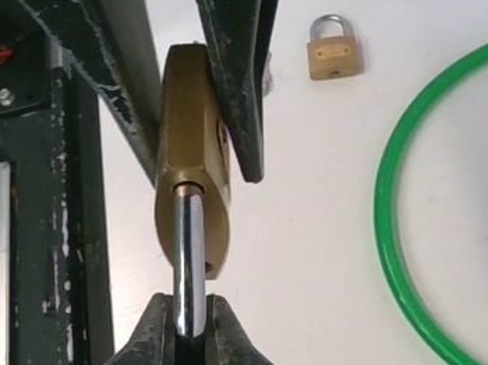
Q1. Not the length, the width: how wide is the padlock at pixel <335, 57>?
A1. roughly 3.9 cm

